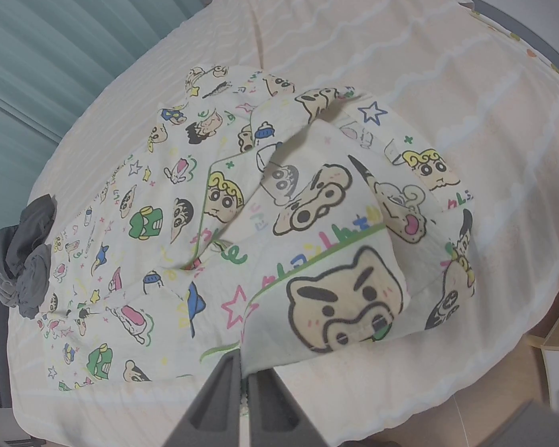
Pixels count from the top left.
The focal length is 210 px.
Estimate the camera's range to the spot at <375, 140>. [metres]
The range from the camera to the spot at <375, 140> is 0.178 metres.
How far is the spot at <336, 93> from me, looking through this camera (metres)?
Seen from the camera, the spot at <336, 93> lies at a depth of 0.177 metres.
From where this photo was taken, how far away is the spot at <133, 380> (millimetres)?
The spot at <133, 380> appears at a camera distance of 130 millimetres.
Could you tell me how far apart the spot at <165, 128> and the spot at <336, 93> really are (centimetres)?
The spot at <336, 93> lies at a distance from the spot at <165, 128> of about 23.2 centimetres.
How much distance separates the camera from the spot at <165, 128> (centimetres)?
In camera coordinates, the spot at <165, 128> has a depth of 26.0 centimetres.
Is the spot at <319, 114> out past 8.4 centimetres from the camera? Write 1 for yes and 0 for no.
1
